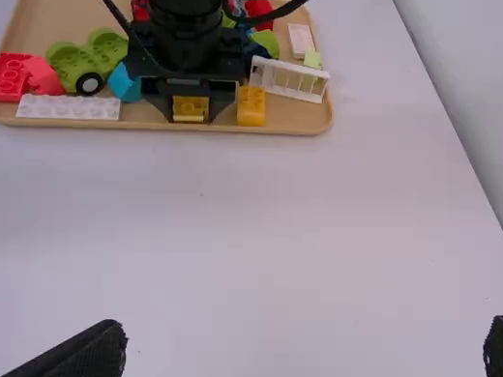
Q: How far must I translate sideways so my jaws align with the held block at column 192, row 109?
A: left 127 millimetres
Q: How big is the sideways gap from the hand to the white block at column 67, row 107, and which way?
A: left 252 millimetres
Q: how much further forward from the fingertips to the held block at column 192, row 109
A: 344 millimetres
